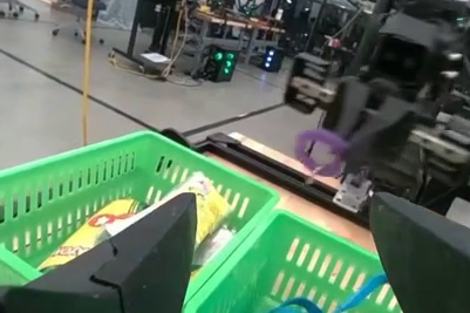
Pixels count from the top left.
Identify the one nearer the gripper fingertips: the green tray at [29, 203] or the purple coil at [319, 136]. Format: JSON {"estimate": "green tray"}
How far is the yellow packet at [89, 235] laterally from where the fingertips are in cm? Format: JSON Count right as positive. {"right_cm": -9.7}
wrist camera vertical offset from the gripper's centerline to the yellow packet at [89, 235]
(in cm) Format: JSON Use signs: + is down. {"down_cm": 6.3}
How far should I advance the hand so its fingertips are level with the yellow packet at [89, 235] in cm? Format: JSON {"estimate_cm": 7.7}
